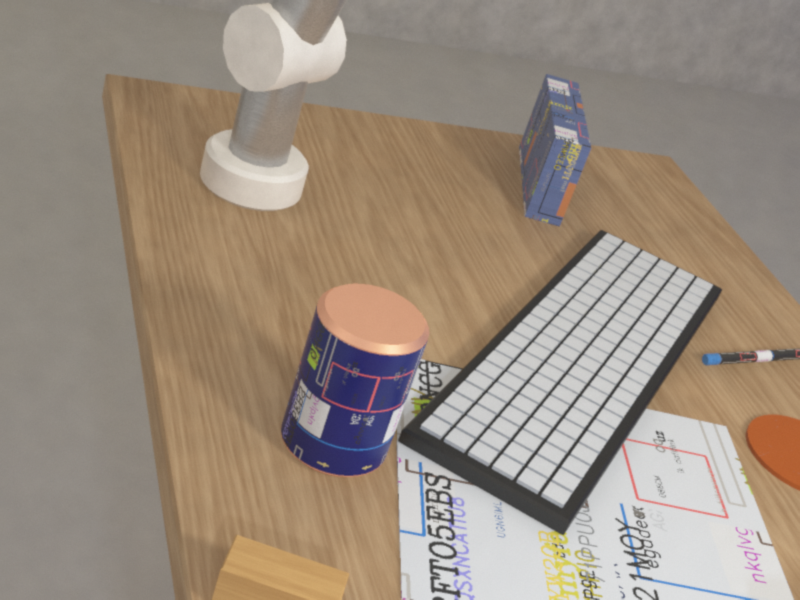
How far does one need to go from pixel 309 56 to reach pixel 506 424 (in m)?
0.352

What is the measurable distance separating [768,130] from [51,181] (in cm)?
231.4

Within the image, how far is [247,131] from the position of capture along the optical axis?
3.454ft

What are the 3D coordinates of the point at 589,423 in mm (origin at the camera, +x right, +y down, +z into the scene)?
(141, 92, 915)

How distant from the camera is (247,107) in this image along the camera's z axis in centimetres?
104.5

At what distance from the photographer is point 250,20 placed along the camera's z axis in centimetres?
100.1

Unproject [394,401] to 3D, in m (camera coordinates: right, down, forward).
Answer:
(-0.004, 0.065, 0.784)

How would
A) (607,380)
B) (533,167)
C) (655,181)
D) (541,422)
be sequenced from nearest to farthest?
1. (541,422)
2. (607,380)
3. (533,167)
4. (655,181)

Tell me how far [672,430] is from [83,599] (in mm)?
886

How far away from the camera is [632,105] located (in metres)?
3.625

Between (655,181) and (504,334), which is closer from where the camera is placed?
(504,334)

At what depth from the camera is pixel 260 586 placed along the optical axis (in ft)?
2.216

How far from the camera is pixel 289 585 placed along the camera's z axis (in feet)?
2.223

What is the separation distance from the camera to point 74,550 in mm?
1607

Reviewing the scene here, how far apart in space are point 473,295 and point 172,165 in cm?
29.4

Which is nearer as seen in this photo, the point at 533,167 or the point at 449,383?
the point at 449,383

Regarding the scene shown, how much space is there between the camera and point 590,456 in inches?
34.48
